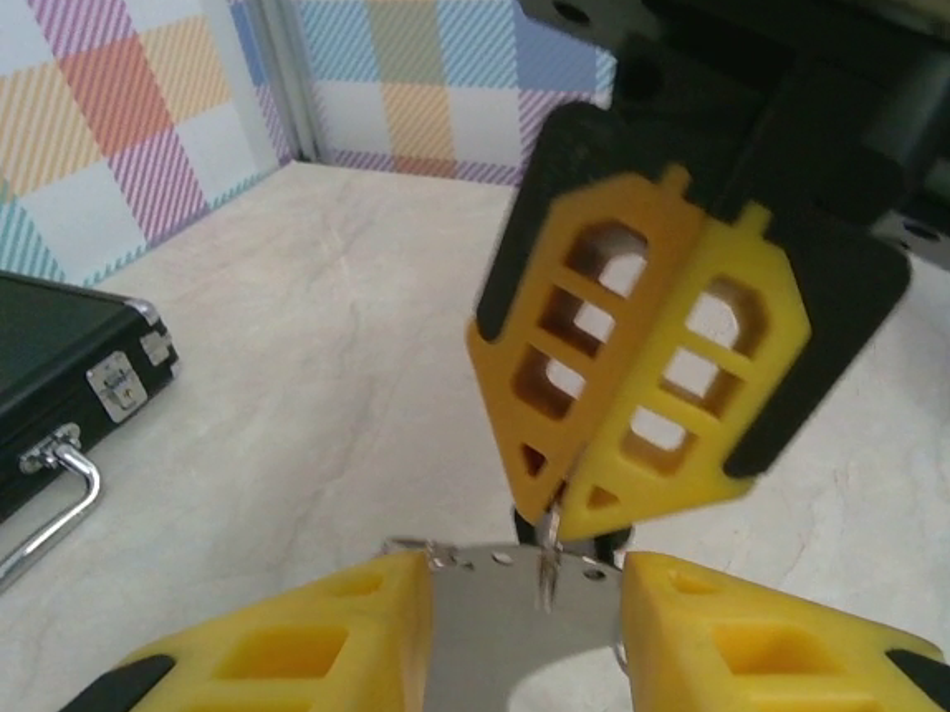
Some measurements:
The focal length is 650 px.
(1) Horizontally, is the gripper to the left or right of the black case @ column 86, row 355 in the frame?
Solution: right
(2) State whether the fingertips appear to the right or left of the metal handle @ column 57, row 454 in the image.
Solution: right
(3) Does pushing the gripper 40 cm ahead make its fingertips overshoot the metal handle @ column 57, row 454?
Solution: yes
